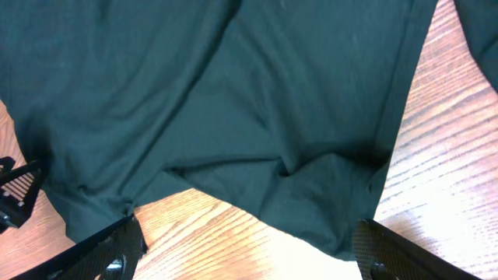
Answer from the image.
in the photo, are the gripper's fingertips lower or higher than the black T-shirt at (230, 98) Lower
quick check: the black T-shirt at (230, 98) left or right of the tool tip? Left
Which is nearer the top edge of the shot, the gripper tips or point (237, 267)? The gripper tips
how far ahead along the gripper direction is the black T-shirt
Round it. ~21 centimetres
